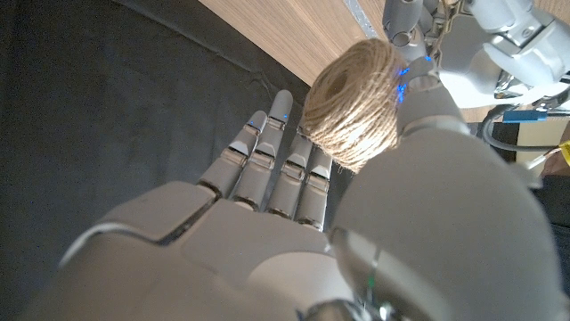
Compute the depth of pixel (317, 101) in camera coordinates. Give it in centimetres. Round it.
Approx. 12 centimetres.
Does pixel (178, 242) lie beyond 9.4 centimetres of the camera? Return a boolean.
False
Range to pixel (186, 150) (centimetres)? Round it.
Approx. 43 centimetres.
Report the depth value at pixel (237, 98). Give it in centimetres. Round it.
Approx. 49 centimetres.
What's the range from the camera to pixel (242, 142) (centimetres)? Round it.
Approx. 12 centimetres.
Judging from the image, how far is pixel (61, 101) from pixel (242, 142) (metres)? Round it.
Approx. 0.39 metres.
